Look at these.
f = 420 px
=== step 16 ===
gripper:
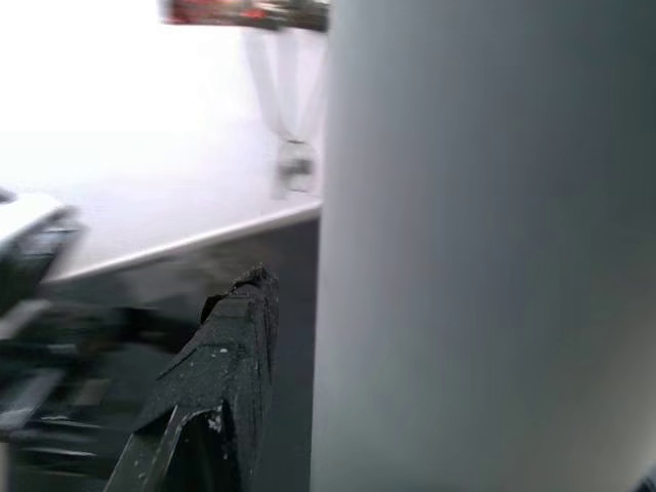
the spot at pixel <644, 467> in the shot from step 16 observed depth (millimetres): 64
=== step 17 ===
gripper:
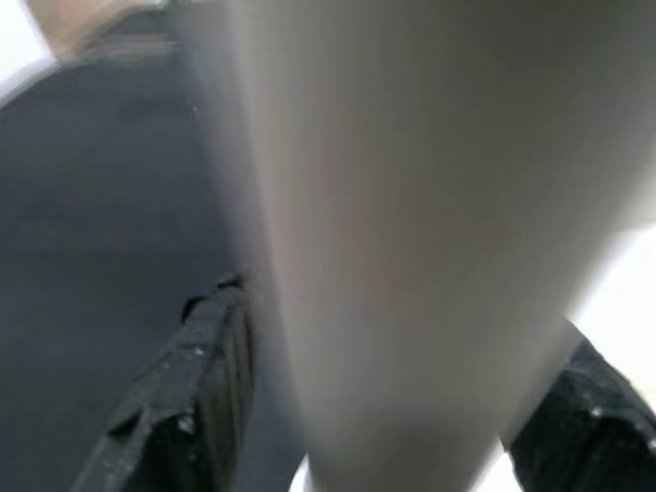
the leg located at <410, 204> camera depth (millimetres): 53
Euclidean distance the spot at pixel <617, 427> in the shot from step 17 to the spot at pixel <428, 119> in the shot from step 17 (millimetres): 53
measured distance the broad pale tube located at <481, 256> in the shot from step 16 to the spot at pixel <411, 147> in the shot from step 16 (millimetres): 18
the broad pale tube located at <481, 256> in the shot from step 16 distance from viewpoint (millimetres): 49
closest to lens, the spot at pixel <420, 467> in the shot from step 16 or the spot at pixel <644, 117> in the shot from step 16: spot at pixel <644, 117> in the shot from step 16
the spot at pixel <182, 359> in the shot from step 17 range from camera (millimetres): 69
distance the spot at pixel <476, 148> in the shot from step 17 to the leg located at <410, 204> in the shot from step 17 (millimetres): 13
